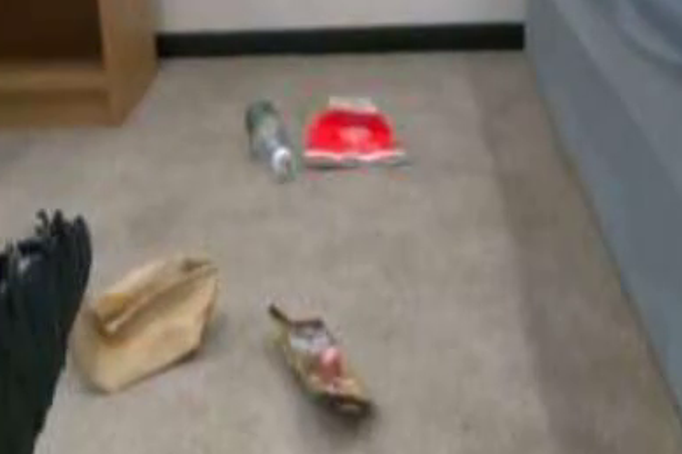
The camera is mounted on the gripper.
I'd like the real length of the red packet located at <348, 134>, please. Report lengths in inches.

It's about 5.7in long.

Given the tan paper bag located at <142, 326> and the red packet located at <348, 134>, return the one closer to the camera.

Closer: the tan paper bag

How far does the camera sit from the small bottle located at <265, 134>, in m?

Maybe 1.402m.

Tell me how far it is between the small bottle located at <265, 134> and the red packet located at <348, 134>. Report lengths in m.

Estimated: 0.136m.

